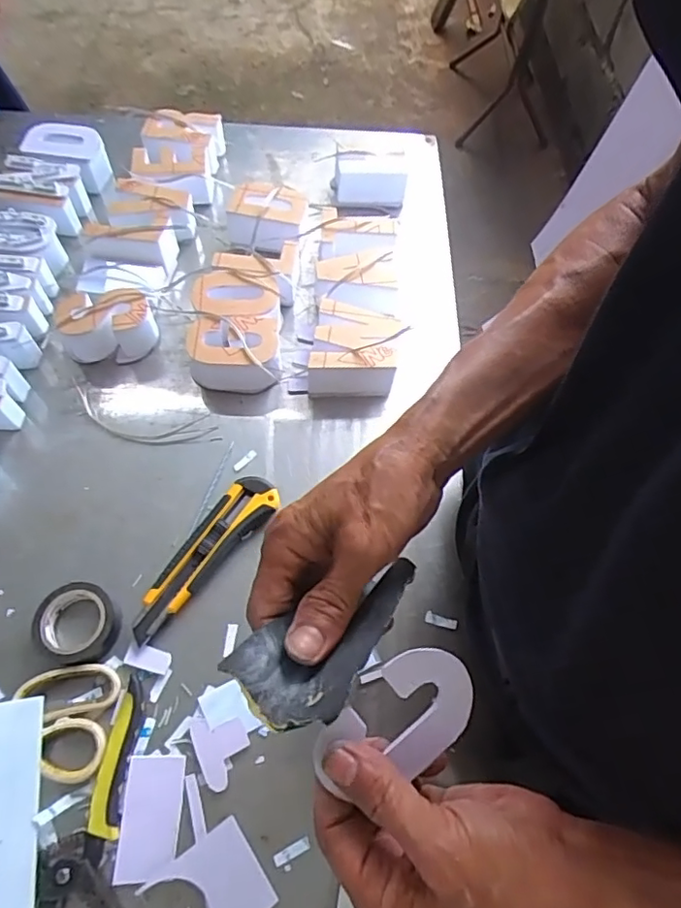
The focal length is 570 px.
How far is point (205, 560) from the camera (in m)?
0.46
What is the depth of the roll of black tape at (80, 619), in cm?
43.9
